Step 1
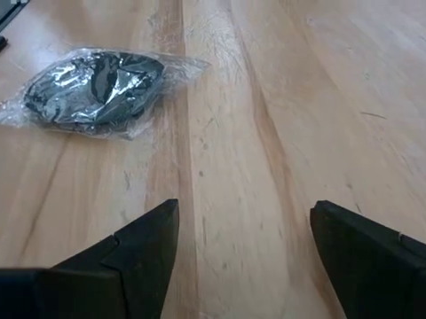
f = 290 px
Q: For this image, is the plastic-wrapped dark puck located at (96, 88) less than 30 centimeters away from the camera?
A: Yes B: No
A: A
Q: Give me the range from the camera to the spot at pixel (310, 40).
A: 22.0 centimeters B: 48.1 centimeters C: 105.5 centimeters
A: A
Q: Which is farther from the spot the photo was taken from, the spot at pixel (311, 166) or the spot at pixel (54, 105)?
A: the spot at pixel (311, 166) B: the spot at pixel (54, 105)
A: B
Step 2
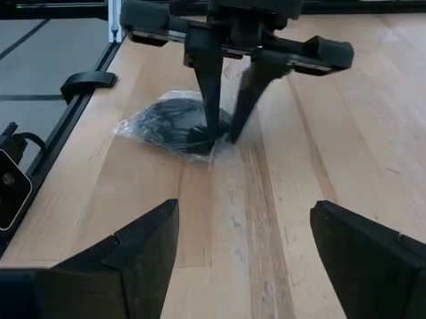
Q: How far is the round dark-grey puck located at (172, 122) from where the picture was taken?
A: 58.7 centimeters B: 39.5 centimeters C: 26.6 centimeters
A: C
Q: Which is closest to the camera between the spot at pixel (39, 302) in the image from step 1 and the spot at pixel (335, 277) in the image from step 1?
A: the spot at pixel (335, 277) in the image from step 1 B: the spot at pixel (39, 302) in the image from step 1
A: B
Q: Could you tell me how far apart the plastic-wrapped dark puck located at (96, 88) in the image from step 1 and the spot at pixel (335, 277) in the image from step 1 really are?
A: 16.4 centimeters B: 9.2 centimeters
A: A
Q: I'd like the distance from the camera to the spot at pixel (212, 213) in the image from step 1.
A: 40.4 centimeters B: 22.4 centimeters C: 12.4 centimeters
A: C
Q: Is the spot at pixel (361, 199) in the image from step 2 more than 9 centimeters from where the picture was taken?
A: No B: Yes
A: B
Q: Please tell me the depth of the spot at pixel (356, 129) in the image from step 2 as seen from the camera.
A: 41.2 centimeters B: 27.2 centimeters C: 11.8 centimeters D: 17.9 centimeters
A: B
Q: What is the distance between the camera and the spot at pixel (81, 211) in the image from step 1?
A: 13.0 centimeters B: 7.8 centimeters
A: A
